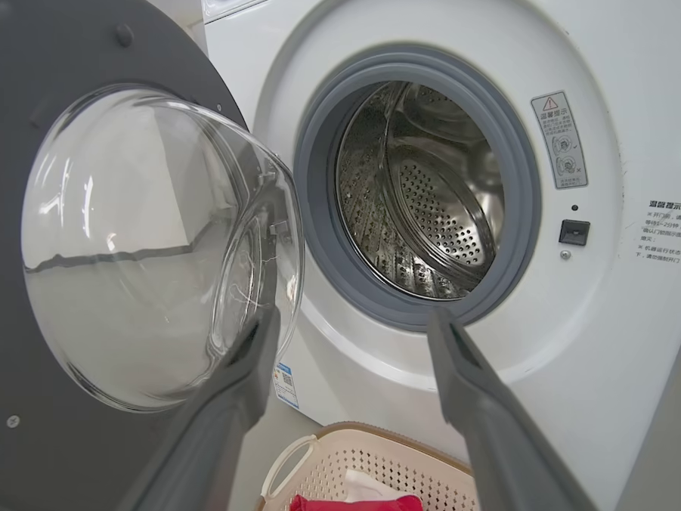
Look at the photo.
- the cream basket at column 379, row 458/the white washing machine at column 651, row 97 farther from lens: The cream basket.
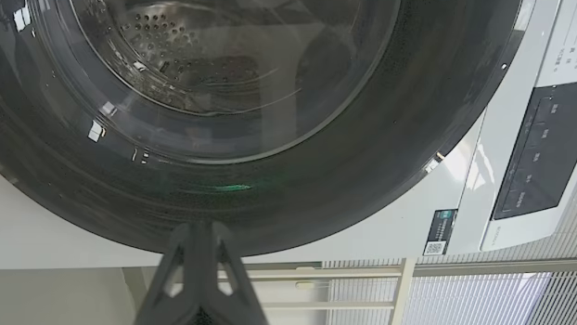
- pixel column 543, row 146/the door at column 469, row 70 farther from lens: Pixel column 543, row 146.
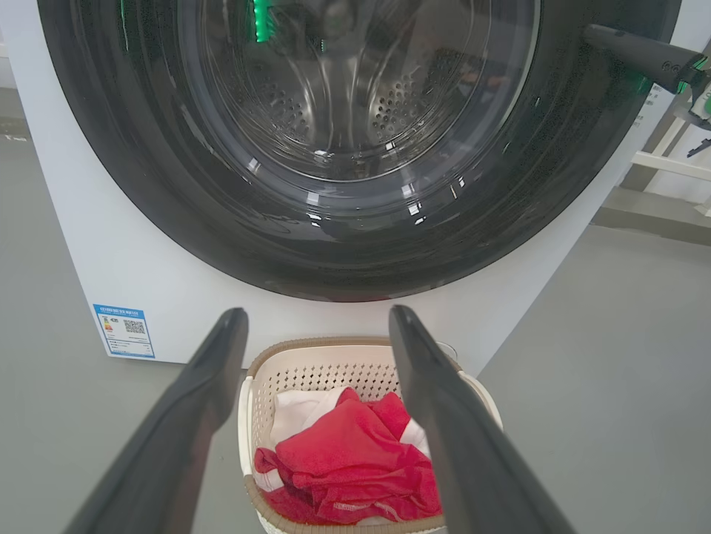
- pixel column 609, row 163/the washing machine door at column 155, row 200 farther from lens: Pixel column 609, row 163.
